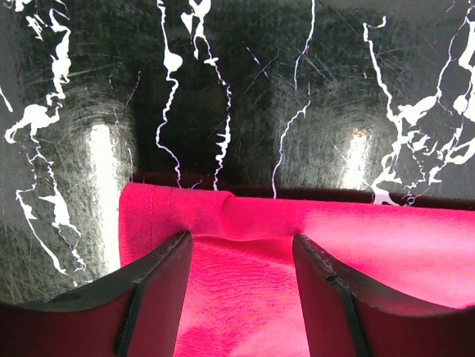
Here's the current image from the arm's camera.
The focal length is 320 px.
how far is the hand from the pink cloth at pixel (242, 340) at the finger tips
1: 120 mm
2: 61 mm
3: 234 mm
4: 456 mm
2
